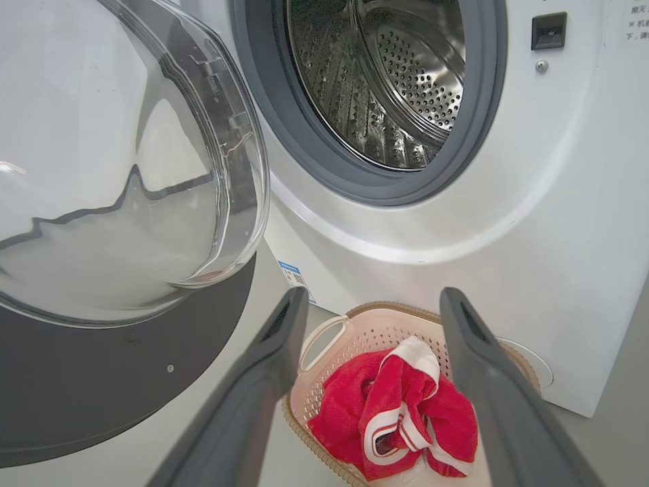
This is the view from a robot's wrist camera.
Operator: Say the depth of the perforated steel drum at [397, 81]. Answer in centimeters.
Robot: 71.5 centimeters
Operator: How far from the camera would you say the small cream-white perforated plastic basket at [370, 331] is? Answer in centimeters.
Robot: 55.0 centimeters
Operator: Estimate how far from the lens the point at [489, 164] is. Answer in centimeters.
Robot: 31.7 centimeters
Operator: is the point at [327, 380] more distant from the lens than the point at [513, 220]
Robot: yes
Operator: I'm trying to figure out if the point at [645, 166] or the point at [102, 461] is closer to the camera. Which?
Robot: the point at [645, 166]
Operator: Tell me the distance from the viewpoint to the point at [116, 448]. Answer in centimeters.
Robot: 64.2 centimeters
